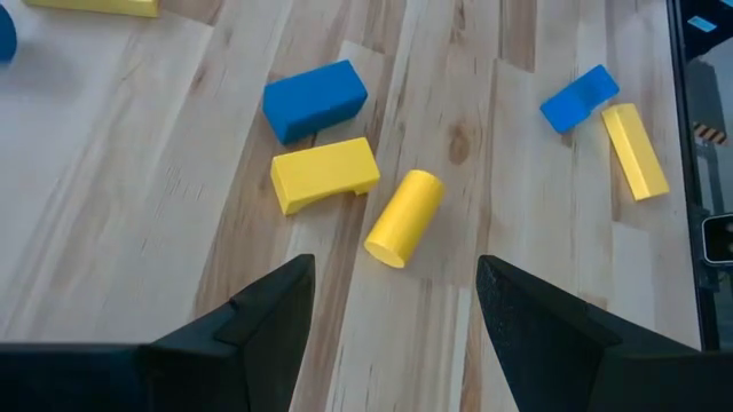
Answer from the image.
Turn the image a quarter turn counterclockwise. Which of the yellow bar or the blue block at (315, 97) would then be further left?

The blue block.

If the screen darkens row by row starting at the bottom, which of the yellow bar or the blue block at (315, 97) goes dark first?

The yellow bar.

